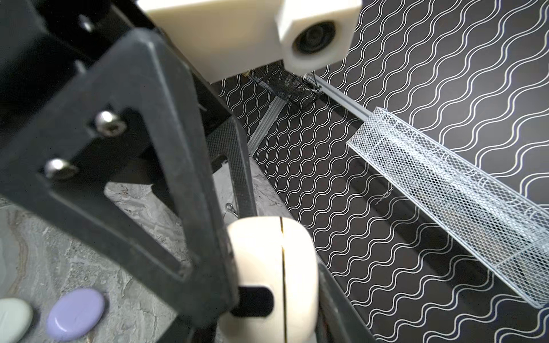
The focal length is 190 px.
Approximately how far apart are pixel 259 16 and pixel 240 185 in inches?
3.05

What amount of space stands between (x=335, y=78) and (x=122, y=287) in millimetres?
763

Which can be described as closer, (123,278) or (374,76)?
(123,278)

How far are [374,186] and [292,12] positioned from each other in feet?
1.955

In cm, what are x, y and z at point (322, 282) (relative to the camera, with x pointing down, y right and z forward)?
(4.4, 2.3, 7.7)

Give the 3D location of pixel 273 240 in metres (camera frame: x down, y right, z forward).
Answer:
(0.027, 0.003, 0.076)

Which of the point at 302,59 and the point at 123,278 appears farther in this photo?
the point at 123,278

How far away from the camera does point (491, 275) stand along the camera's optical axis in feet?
1.335

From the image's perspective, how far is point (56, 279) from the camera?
245 mm

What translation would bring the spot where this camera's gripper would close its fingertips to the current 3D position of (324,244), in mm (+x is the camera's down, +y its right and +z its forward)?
(196, 201, 551)

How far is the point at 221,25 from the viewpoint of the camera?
0.088m

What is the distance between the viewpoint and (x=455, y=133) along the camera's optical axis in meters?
0.466

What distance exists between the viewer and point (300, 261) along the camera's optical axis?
0.074 meters

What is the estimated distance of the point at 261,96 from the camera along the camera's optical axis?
77.1 cm

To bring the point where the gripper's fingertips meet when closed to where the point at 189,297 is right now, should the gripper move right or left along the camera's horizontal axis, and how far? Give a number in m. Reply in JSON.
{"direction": "left", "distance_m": 0.022}

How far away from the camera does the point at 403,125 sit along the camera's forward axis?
0.408 metres

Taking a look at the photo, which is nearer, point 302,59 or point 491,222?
point 302,59

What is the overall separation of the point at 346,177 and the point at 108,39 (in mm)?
651

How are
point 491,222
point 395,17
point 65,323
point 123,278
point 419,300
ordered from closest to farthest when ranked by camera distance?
point 65,323 → point 123,278 → point 491,222 → point 419,300 → point 395,17

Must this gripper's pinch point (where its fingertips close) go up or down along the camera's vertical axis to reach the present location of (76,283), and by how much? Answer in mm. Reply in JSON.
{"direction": "down", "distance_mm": 95}

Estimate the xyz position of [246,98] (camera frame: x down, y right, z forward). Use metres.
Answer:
(-0.245, -0.072, 0.737)

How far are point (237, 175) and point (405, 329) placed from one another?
65.0cm

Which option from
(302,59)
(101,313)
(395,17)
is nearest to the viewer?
(302,59)

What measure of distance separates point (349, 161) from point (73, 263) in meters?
0.665

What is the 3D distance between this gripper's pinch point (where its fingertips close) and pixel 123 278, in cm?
30.2

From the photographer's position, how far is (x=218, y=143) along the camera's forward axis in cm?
11.6

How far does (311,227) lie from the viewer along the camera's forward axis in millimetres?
682
